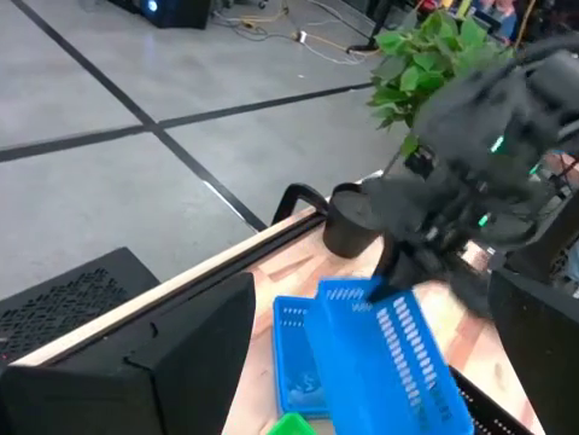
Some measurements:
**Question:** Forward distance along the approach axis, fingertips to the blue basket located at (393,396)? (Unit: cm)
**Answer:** 21.1 centimetres

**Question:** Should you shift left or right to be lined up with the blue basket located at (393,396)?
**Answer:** right

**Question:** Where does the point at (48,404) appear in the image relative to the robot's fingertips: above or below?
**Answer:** below

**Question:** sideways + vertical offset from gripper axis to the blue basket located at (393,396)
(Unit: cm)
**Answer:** 4.7 centimetres to the right, 24.3 centimetres down

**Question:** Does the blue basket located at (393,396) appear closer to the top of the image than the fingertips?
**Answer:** no

